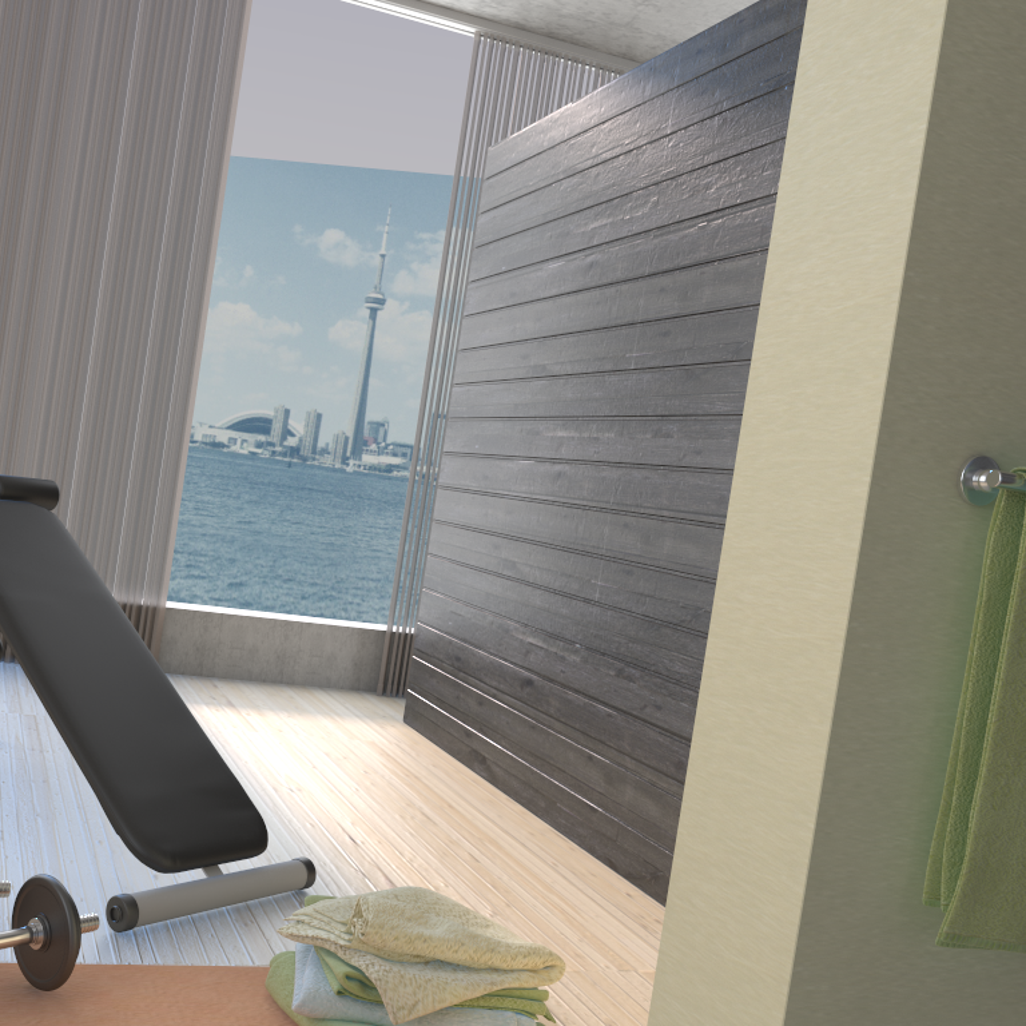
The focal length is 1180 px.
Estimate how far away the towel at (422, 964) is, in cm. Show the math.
Edges: (335, 898), (542, 1002)
Actual size ≈ 38.1 cm
Size in the image = √((542 − 335)² + (1002 − 898)²) = 232 px
Distance = focal length × actual size / size in the image = 1180 × 38.1 / 232 = 193.8 cm
